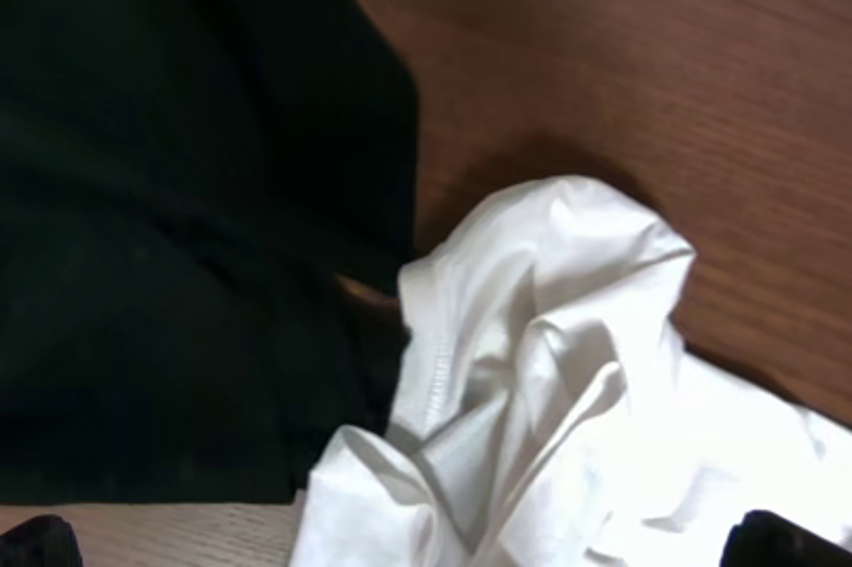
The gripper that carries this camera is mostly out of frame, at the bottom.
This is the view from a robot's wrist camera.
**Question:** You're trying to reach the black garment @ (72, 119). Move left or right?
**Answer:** For the black garment @ (72, 119), it's left.

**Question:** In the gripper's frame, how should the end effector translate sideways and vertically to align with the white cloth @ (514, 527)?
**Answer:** In the tool frame, pointing the fingers straight at the white cloth @ (514, 527) calls for a shift of 43 mm to the right and 122 mm down.

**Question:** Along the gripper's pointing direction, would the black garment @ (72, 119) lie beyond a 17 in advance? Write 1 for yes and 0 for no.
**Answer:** 0

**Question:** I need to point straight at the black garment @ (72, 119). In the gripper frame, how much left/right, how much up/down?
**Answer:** It's 117 mm to the left and 26 mm up.

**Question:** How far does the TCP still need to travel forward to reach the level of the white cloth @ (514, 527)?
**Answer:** Close to 131 mm.

